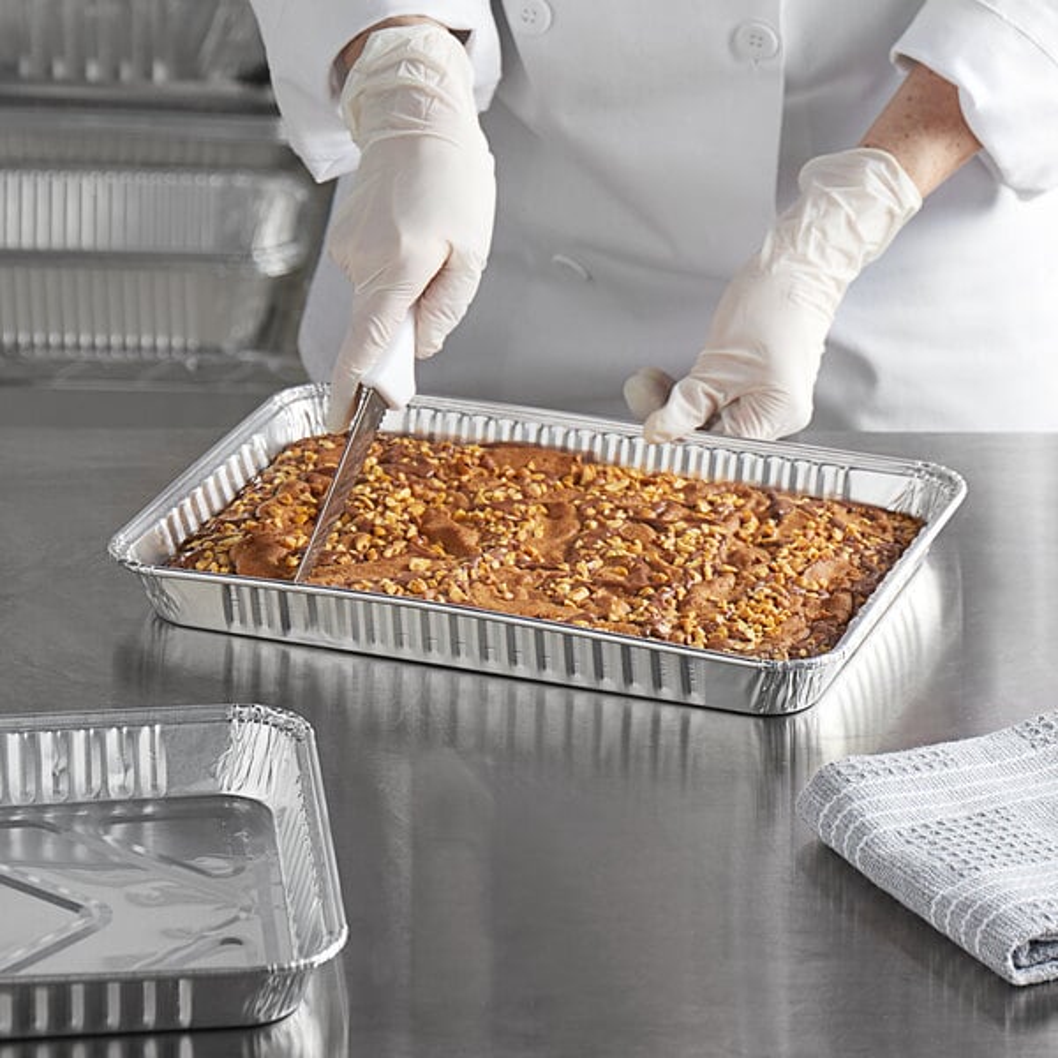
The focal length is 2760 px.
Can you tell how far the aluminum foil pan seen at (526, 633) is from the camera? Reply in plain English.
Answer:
It's about 1146 millimetres away.
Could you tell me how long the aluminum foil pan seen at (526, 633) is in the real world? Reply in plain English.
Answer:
Approximately 345 millimetres.
